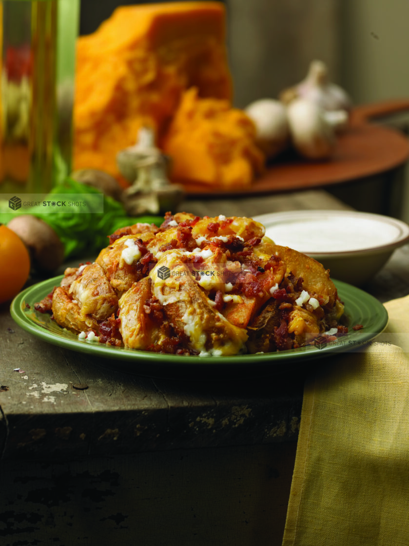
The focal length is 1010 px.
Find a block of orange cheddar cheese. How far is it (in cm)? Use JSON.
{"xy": [212, 143], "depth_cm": 80.1}
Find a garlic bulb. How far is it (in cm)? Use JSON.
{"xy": [318, 90], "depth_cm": 96.1}
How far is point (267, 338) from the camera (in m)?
0.437
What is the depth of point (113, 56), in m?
0.822
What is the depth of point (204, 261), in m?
0.442
